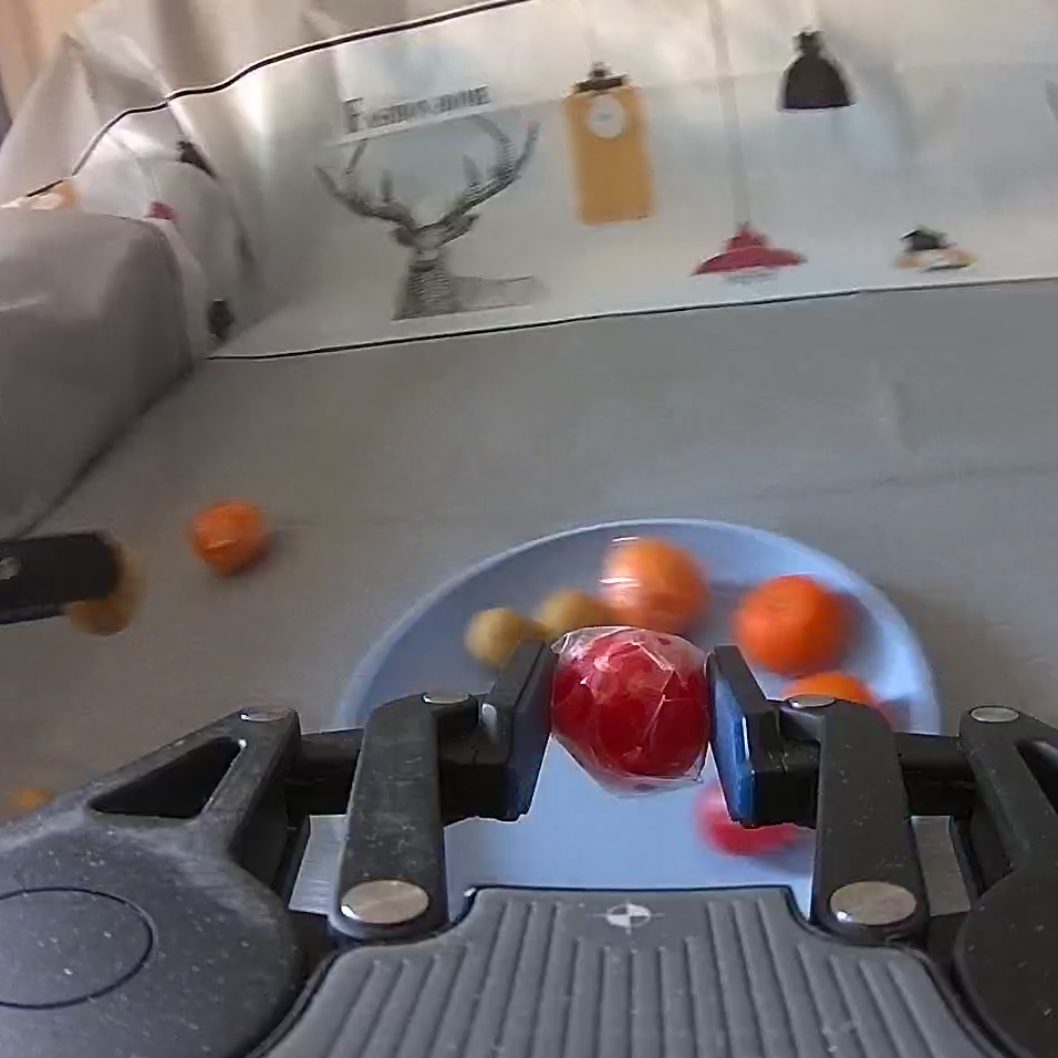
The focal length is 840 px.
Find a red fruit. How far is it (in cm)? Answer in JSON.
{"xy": [631, 714], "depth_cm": 12.4}
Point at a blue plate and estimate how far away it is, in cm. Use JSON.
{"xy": [418, 645], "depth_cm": 30.6}
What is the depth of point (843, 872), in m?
0.062
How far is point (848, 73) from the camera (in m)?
0.573
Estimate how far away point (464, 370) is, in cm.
53.6
